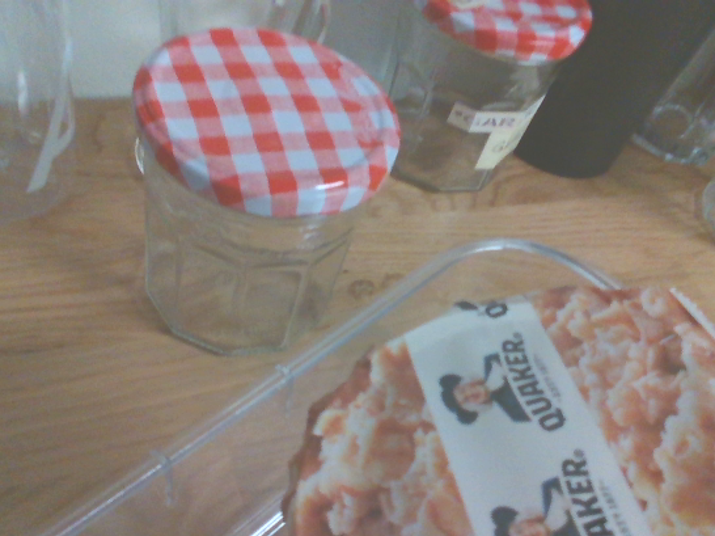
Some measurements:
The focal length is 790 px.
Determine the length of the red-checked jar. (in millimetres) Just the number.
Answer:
118
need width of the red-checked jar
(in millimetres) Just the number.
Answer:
78
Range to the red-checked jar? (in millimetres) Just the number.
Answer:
233
